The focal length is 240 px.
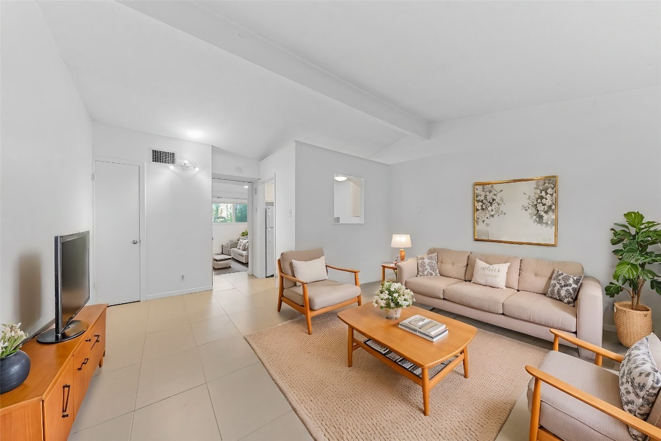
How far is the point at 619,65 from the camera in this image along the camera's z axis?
240 centimetres

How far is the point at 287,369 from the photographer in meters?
2.19

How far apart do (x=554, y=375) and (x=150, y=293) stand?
5.00 metres

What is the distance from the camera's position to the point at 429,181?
446 centimetres

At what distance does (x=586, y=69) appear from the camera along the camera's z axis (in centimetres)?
249

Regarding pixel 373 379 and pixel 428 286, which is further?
pixel 428 286

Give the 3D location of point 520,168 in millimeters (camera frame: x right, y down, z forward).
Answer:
(2697, -736, 3453)

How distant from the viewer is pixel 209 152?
4.45 meters

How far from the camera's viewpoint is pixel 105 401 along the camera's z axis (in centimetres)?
181

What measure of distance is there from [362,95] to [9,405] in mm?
3630

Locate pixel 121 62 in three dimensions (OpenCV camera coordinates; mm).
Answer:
(-2128, -1609, 2479)

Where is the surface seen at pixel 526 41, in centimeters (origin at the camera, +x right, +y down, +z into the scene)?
(174, -159, 216)

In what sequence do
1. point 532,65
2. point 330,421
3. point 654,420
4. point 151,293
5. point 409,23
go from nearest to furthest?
point 654,420
point 330,421
point 409,23
point 532,65
point 151,293

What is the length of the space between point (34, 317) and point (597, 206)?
553cm

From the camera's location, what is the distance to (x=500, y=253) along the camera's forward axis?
3645 mm

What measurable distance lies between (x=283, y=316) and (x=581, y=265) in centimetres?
377

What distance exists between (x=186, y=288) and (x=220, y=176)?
2182 mm

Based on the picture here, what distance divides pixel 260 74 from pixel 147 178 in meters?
2.68

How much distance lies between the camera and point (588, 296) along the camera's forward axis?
2301mm

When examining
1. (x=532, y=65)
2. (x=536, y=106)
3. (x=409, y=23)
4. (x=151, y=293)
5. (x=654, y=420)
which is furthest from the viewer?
(x=151, y=293)

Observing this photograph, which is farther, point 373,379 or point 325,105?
point 325,105

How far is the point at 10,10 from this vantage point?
4.80 ft

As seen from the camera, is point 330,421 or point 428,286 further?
point 428,286
